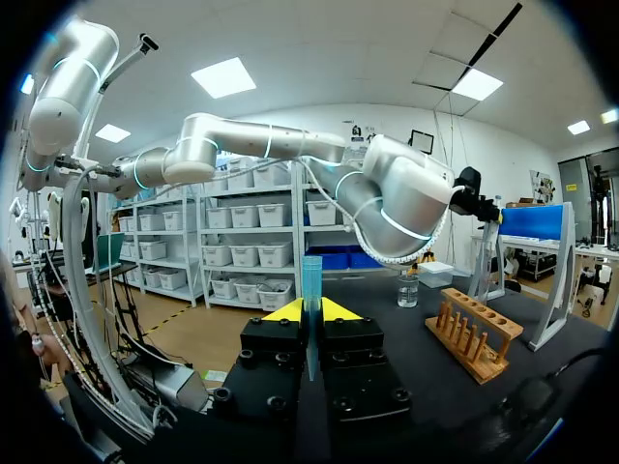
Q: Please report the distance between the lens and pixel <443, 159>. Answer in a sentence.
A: It's about 2.33 m away.
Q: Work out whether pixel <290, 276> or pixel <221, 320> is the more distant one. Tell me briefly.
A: Pixel <290, 276>, I'd say.
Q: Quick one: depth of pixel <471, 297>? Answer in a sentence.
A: I'd say 0.42 m.
